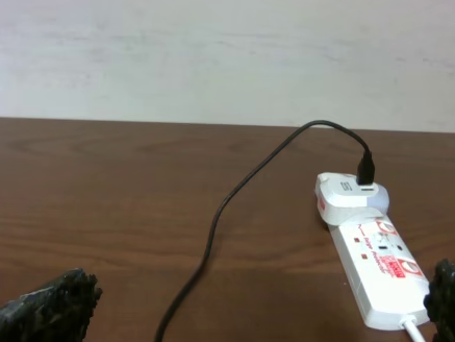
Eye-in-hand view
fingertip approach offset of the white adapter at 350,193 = 23.2 cm.
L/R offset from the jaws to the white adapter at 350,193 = Right by 9.7 cm.
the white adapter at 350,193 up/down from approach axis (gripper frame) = Down by 8.7 cm.
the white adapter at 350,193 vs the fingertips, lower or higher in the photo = Higher.
